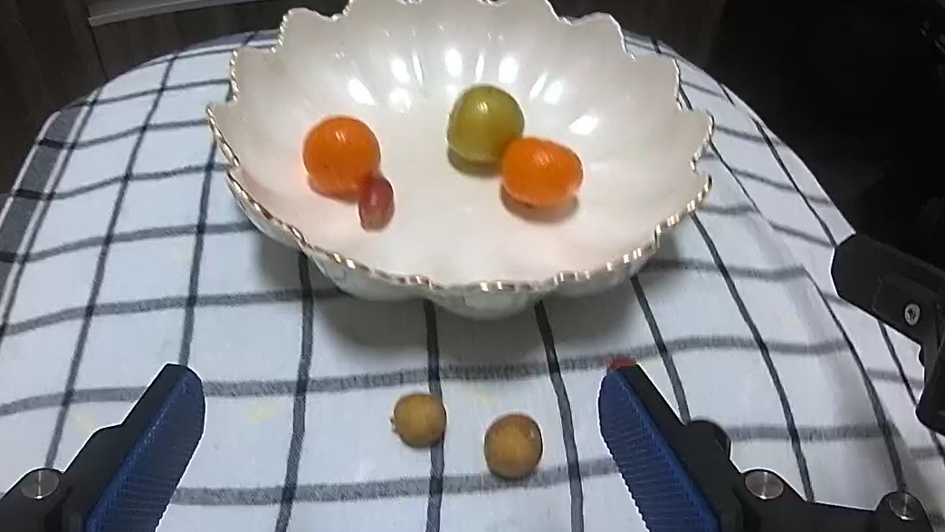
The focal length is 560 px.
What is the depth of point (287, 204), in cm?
29.8
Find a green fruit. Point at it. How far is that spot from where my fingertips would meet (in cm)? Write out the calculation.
Where the fingertips would meet: at (400, 366), depth ≈ 13.1 cm
Green fruit: at (485, 120), depth ≈ 31.2 cm
Ahead = object depth - fingertip depth = 31.2 - 13.1 = 18.1 cm
Right of the fingertips ≈ 4.8 cm
Down from the fingertips ≈ -9.2 cm
Total distance = √(ahead² + right² + down²) = √(18.1² + 4.8² + (-9.2)²) = 20.9 cm
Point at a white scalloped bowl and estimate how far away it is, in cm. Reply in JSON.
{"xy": [389, 62], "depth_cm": 39.2}
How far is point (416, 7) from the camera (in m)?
0.394
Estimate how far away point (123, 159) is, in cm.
35.4
